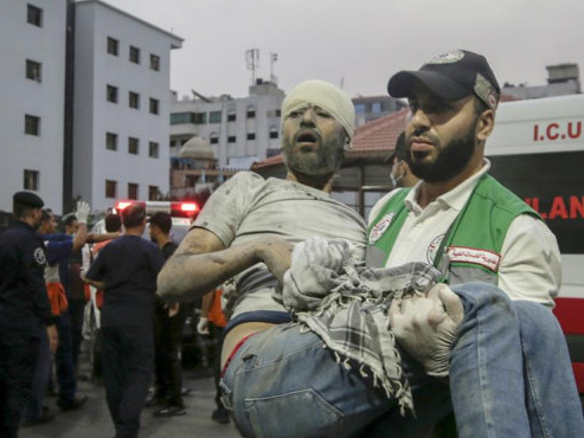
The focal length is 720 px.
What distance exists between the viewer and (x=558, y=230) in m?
6.50

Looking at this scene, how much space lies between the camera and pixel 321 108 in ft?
7.05

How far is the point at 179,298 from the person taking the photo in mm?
1914

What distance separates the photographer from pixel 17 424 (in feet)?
19.3

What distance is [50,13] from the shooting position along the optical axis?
46703 mm

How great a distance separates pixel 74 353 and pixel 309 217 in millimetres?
8237

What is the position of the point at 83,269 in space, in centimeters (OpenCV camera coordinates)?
(-284, 71, 1047)

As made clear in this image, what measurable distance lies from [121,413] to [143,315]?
2.84 feet

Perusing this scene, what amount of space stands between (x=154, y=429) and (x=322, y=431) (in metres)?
6.23

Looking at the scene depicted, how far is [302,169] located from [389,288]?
695 millimetres

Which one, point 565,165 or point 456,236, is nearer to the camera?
point 456,236

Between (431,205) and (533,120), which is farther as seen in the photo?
(533,120)

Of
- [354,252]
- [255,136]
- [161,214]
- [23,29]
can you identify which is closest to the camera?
[354,252]

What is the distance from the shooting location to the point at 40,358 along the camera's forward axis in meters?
7.14

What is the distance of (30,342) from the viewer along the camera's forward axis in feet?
19.7

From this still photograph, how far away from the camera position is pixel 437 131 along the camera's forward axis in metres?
1.94

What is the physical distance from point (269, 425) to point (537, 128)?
5.77 meters

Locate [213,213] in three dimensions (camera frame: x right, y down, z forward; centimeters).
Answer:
(-21, -1, 207)

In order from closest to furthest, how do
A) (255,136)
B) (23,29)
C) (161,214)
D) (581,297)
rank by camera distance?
(581,297) < (161,214) < (23,29) < (255,136)

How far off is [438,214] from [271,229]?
1.50 ft

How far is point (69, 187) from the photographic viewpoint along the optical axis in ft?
158

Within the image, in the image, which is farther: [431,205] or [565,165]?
[565,165]

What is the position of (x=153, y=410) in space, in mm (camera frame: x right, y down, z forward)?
(-1515, 2135, 8269)
